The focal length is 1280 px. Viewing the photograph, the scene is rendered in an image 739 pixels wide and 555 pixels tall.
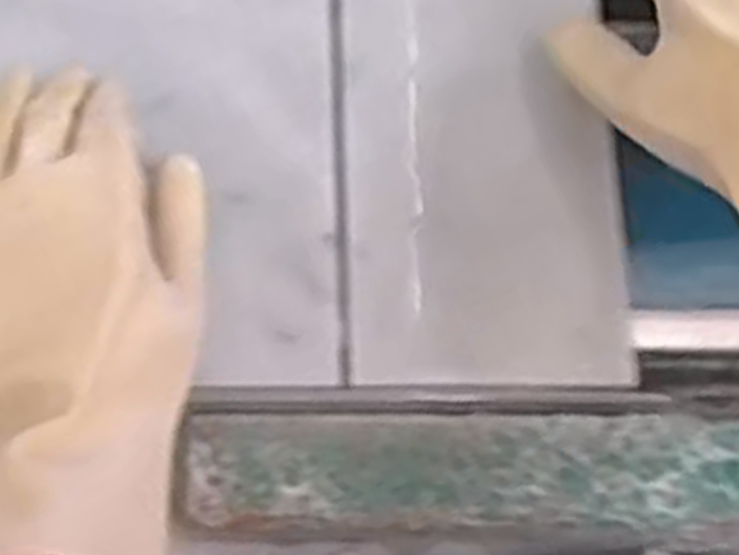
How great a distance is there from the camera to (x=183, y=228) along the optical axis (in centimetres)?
45.1

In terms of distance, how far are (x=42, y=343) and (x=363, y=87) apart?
0.166 m

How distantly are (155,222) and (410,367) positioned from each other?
4.17 inches

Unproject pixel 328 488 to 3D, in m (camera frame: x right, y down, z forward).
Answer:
(-0.016, 0.075, 0.461)

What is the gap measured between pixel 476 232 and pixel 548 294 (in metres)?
0.034

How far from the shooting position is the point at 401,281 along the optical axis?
18.70 inches

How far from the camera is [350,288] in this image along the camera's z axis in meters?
0.471

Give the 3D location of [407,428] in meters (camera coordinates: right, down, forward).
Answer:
(0.012, 0.054, 0.469)

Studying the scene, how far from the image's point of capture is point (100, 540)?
392 mm

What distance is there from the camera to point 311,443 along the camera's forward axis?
0.465m

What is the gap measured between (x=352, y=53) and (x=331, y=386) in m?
0.133

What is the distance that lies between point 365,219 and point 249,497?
111mm

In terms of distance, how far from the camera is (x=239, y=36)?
0.504 metres

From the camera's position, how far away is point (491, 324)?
47.7 cm

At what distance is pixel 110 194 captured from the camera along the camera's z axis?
421mm

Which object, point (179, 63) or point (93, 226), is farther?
point (179, 63)

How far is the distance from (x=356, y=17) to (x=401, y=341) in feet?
0.432

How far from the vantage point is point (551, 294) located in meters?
0.481

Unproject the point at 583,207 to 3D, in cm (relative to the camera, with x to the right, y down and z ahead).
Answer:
(7.8, -2.6, 48.8)
